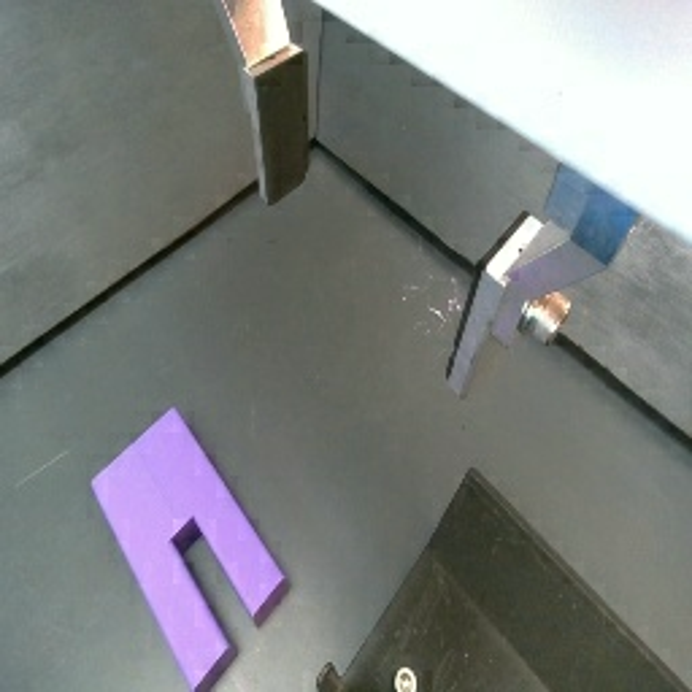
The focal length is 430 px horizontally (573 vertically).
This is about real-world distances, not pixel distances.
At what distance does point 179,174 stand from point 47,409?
156 millimetres

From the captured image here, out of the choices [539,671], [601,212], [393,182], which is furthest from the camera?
[393,182]

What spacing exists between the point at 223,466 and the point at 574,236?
0.681ft

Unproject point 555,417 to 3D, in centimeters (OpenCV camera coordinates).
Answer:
(13.7, 3.2, 26.4)

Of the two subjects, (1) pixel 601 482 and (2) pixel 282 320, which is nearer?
(1) pixel 601 482

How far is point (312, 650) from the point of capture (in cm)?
20.5

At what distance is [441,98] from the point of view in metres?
0.329

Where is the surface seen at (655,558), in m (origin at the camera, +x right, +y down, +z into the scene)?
(0.170, 0.084, 0.224)

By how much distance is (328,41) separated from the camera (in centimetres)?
38.4

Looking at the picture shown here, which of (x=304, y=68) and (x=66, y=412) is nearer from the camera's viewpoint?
(x=304, y=68)

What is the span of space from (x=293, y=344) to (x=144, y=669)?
160mm

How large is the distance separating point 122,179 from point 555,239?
300 mm

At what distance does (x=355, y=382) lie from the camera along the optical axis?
276mm

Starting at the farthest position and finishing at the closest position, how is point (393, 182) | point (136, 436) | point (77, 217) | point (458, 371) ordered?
point (393, 182) → point (77, 217) → point (136, 436) → point (458, 371)

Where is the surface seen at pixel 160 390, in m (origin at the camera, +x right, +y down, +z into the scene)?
(-0.115, 0.020, 0.273)

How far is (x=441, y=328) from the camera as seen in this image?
29.7cm

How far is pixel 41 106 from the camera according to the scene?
0.277m

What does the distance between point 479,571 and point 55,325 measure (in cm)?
29.7

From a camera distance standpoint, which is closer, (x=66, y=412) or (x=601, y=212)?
(x=601, y=212)

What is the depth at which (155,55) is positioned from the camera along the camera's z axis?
0.312 metres

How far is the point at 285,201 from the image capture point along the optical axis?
0.361 metres

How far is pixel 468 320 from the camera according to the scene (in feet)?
0.421

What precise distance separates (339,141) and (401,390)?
0.192 meters
